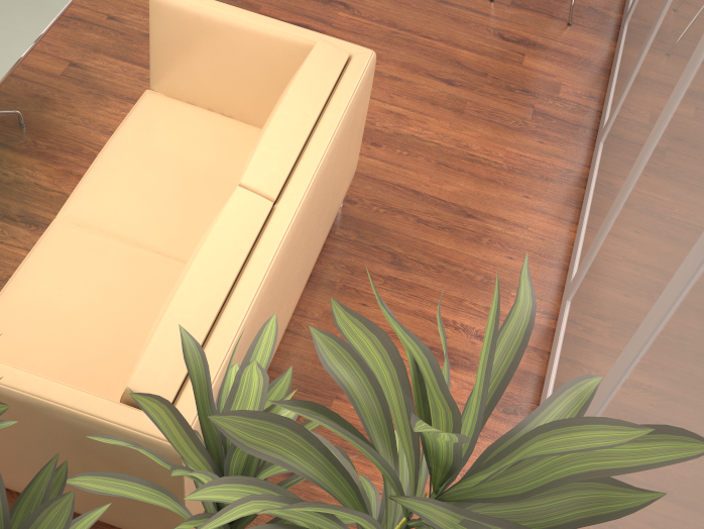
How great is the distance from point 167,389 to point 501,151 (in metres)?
2.52

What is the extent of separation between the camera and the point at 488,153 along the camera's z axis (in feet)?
14.1

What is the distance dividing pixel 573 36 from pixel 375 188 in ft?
5.60

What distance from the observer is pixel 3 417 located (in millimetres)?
2318

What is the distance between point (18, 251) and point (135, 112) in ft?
2.34

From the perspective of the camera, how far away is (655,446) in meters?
1.04

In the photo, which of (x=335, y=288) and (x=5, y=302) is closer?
(x=5, y=302)

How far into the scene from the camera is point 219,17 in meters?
3.36

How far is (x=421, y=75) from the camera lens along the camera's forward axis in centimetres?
460

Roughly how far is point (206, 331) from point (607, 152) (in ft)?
7.42

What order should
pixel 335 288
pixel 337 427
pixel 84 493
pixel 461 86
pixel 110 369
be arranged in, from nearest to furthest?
pixel 337 427 → pixel 84 493 → pixel 110 369 → pixel 335 288 → pixel 461 86

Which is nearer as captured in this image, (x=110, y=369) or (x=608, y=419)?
(x=608, y=419)

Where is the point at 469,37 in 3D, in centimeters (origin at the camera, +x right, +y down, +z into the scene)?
(62, -118, 487)

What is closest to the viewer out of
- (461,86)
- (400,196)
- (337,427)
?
(337,427)

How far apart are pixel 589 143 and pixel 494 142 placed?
48 cm

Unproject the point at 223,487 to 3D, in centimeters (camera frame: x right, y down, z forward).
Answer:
(-20, 34, 133)

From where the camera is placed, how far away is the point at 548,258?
390 cm

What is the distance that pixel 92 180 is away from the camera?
325cm

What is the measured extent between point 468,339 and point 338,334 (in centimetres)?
52

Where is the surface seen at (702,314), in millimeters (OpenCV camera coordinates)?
(714, 102, 1819)

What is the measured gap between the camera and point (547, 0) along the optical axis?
5.20m

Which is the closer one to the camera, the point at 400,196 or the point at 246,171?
the point at 246,171

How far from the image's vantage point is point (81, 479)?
1.63 m
